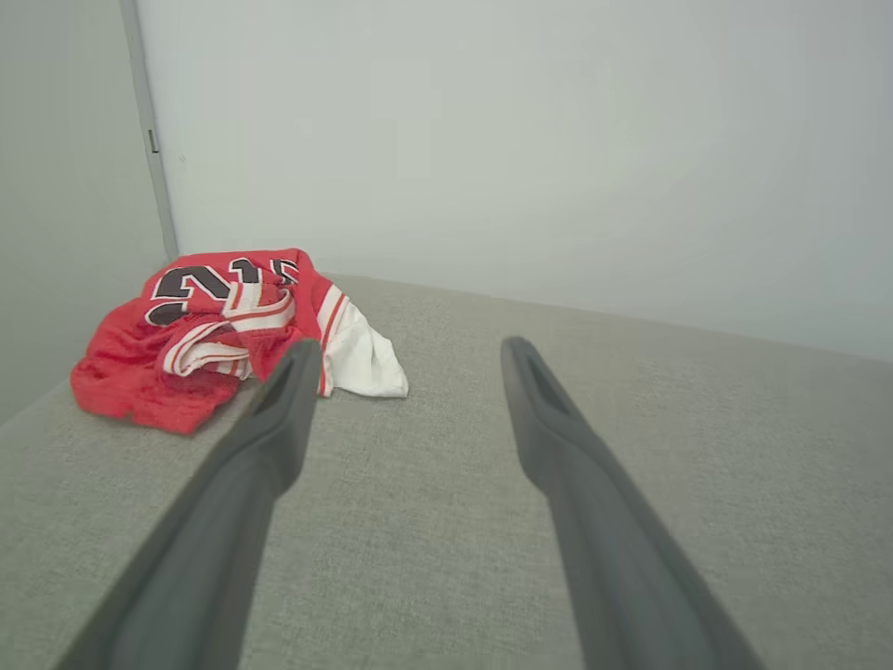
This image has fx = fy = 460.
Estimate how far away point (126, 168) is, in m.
0.679
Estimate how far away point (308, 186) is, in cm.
72.2
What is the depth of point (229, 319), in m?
0.308
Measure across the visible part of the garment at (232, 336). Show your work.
Actual size ≈ 22.2 cm
Edges: (78, 363), (363, 315)
Apparent size = √((363 − 78)² + (363 − 315)²) = 289 px
